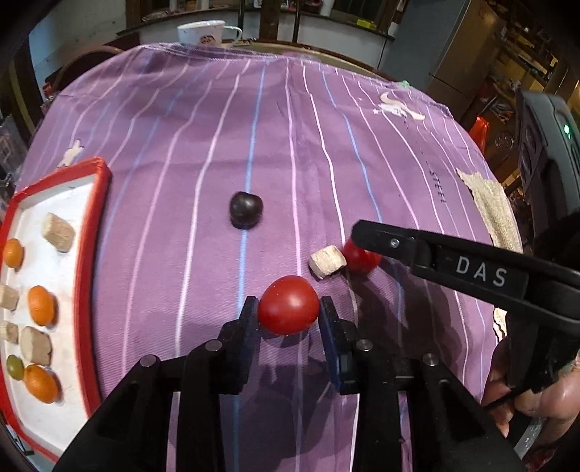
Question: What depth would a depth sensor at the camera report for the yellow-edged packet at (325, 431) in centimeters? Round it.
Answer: not in frame

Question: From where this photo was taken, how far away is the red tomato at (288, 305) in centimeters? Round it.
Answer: 11 centimeters

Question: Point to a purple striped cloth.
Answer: (253, 127)

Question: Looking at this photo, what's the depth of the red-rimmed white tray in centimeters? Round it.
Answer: 15 centimeters

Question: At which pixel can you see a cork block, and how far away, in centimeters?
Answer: (328, 265), 16 centimeters

